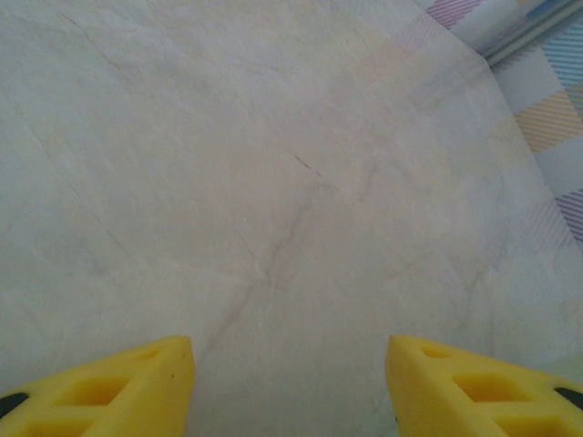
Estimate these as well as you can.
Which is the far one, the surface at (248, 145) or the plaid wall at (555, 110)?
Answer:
plaid wall at (555, 110)
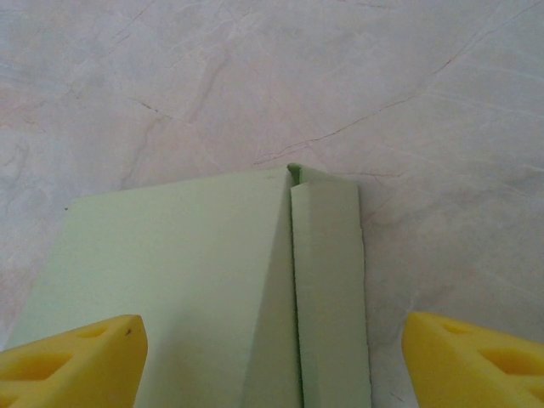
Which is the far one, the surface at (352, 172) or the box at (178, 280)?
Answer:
surface at (352, 172)
